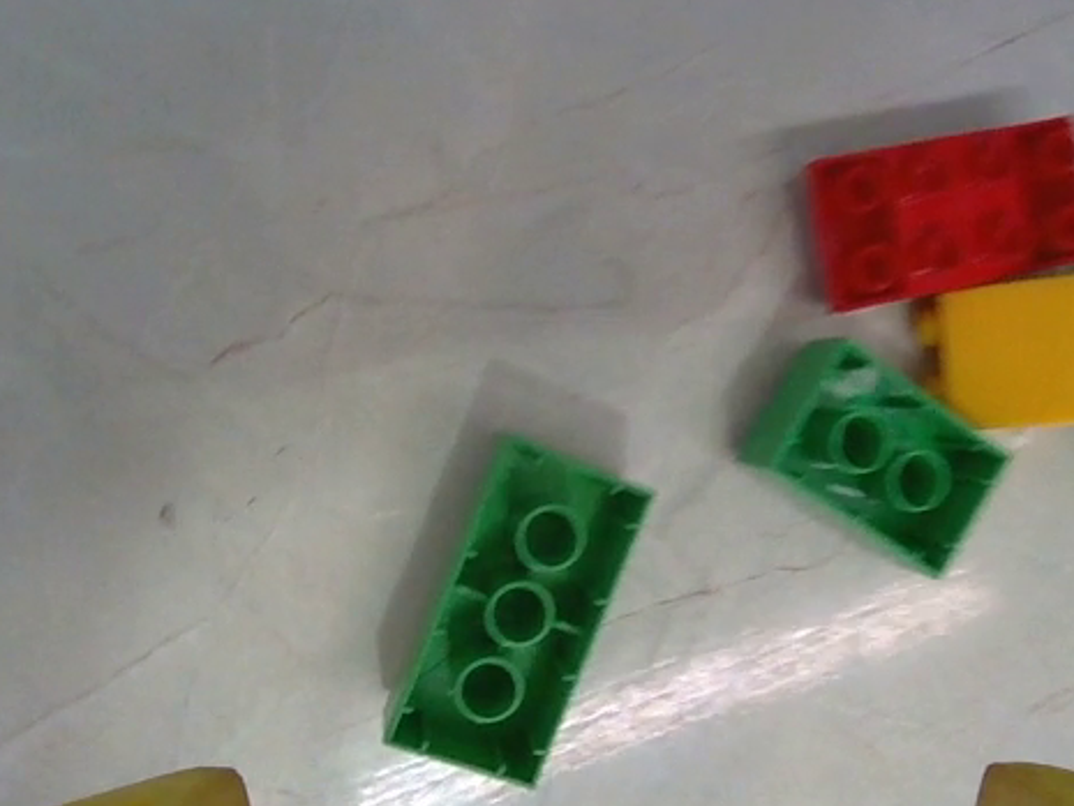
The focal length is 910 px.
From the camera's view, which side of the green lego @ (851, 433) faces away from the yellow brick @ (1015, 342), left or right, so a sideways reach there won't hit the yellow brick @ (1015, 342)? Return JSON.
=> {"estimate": "left"}
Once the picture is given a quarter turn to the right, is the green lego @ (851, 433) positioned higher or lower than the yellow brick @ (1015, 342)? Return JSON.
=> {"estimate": "higher"}
